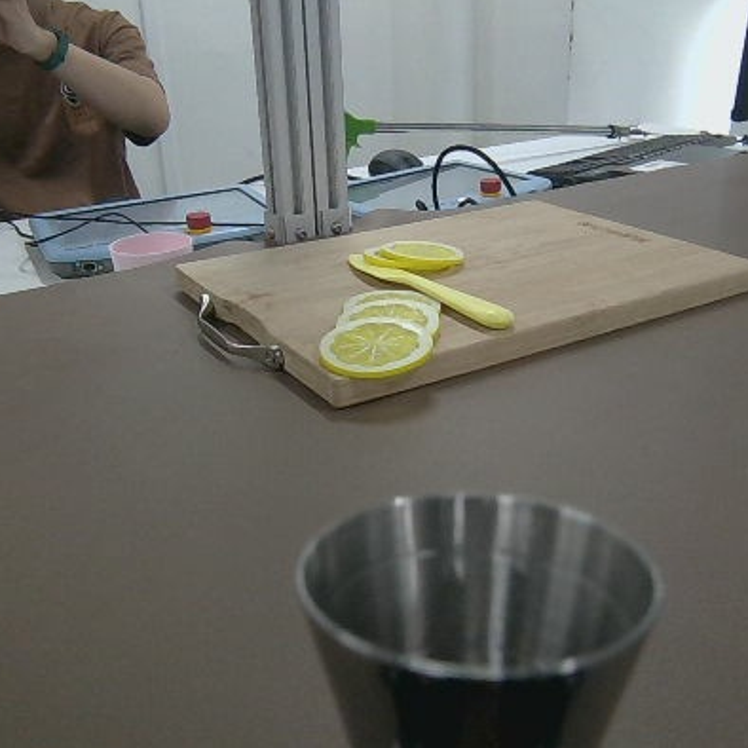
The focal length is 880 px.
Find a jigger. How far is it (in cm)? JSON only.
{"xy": [481, 625], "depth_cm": 13.6}
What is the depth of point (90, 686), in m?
0.274
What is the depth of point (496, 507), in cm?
14.1
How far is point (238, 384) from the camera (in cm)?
47.6
